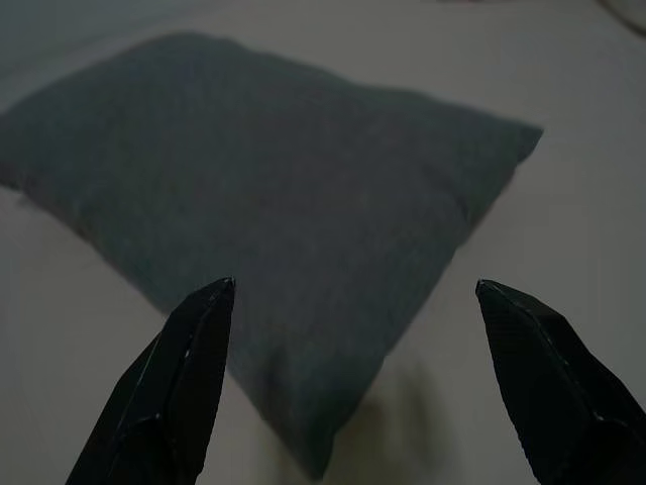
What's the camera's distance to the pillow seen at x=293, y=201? 0.237 metres.
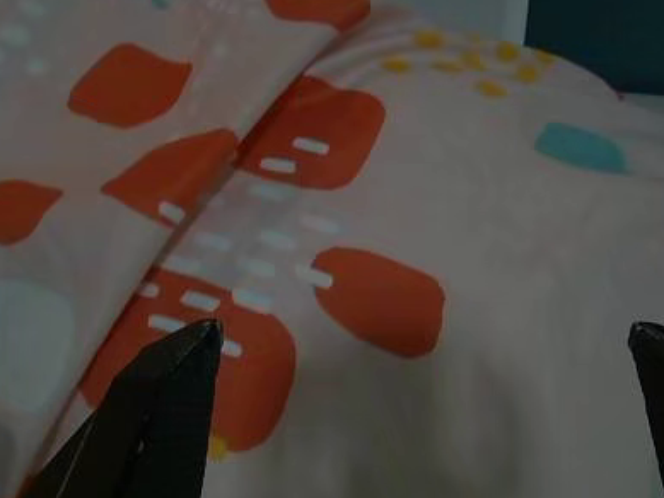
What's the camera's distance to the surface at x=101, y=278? 0.281 metres.
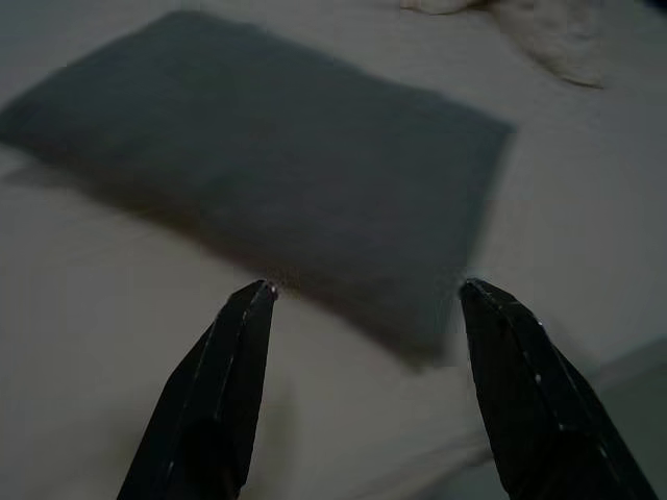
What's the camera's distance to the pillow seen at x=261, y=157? 0.311 metres.
